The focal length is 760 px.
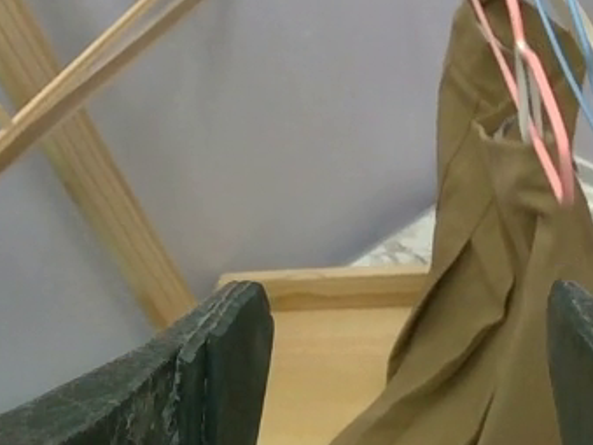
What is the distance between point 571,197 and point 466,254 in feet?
0.856

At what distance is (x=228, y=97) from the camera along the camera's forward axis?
2.546 feet

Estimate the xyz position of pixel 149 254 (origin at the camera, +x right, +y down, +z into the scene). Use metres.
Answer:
(-0.123, 0.027, 0.689)

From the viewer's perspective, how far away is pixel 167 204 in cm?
79.7

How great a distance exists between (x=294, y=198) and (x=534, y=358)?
0.522 meters

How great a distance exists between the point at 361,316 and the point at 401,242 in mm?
123

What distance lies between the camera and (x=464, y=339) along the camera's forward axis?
566mm

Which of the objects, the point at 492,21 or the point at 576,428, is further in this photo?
the point at 492,21

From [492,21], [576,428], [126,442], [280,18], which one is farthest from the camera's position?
[280,18]

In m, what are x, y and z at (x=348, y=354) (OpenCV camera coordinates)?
(0.055, 0.132, 0.768)

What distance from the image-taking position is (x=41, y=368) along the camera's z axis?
81.0 centimetres

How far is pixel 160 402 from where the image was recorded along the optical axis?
0.096 metres

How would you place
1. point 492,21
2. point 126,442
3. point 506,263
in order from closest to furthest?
point 126,442 → point 492,21 → point 506,263

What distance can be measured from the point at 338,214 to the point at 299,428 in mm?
278

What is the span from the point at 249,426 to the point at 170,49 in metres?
0.633

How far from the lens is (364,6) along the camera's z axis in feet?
2.622

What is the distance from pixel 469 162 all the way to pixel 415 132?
37.0 centimetres

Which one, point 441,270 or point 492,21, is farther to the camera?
point 441,270

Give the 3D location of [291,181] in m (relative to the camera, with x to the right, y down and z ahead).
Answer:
(-0.003, -0.046, 0.853)

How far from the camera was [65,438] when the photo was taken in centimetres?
8.0

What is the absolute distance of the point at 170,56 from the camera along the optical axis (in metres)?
0.731

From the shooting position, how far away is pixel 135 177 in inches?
30.25

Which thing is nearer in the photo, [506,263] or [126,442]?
[126,442]
